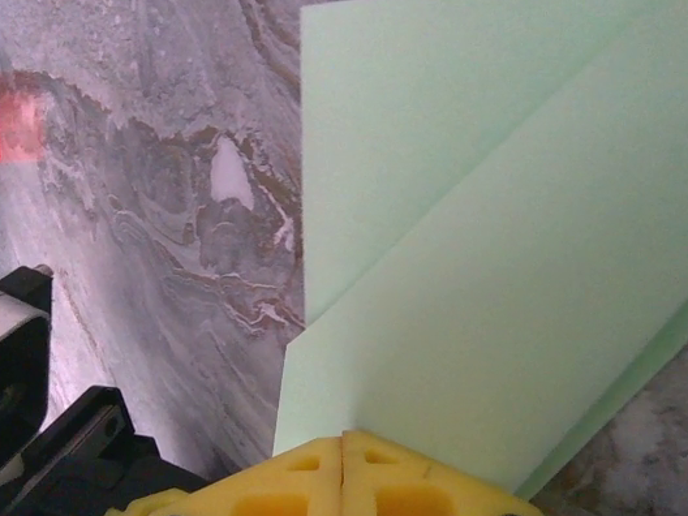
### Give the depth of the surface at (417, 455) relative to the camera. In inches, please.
approximately 3.2 inches

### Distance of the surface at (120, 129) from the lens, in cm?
approximately 18.5 centimetres

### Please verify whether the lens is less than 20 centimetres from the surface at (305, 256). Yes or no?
yes

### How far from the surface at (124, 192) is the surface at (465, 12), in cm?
approximately 15.8 centimetres

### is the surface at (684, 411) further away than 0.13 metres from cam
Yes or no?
no

